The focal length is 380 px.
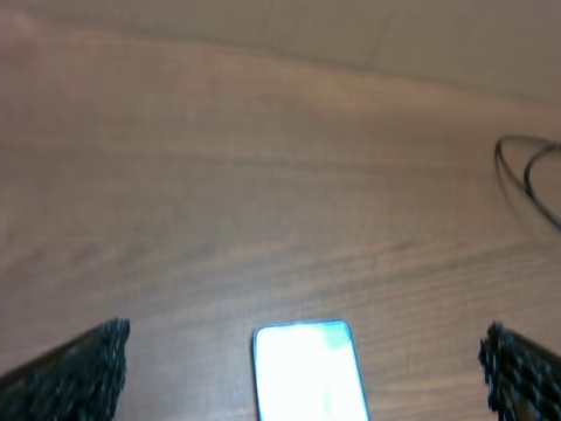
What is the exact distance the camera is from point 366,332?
0.300 meters

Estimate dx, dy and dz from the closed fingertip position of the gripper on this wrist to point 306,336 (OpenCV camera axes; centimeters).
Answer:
(1.3, 5.8, 18.3)

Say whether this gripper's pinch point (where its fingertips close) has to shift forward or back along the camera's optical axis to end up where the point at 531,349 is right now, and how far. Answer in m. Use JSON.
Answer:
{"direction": "back", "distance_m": 0.017}

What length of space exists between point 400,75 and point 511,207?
0.720 feet

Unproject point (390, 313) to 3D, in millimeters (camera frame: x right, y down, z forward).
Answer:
(93, 87, 314)

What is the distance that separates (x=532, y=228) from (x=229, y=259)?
350 mm

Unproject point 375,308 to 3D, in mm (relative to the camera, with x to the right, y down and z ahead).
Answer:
(80, 82, 313)

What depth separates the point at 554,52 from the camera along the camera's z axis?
1.612 feet

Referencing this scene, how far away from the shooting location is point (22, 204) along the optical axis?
0.285 meters

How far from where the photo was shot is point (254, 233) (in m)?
0.321

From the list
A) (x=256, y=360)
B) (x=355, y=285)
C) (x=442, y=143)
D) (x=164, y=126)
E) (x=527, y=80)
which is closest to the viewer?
(x=256, y=360)

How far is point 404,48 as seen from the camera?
459mm

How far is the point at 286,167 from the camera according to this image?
36.7cm

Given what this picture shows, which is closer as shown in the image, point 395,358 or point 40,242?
point 40,242

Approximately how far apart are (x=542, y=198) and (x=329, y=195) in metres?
0.296

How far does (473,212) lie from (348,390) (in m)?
0.250

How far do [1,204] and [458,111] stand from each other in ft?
1.655

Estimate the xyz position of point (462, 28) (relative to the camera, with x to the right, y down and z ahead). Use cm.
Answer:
(22.1, -22.1, 44.4)

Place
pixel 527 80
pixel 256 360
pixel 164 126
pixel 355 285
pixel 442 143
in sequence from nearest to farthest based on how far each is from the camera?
pixel 256 360 < pixel 355 285 < pixel 164 126 < pixel 442 143 < pixel 527 80

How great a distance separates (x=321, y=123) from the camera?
1.352ft

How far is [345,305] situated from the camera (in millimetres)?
308

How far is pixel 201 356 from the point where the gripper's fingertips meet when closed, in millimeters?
189

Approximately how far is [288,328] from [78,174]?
0.660 ft

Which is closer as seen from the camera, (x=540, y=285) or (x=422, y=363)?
(x=422, y=363)

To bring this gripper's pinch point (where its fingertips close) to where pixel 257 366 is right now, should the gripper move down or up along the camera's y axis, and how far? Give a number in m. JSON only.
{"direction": "down", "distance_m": 0.073}

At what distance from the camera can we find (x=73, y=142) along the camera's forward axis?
1.057 ft

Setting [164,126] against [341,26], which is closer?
[164,126]
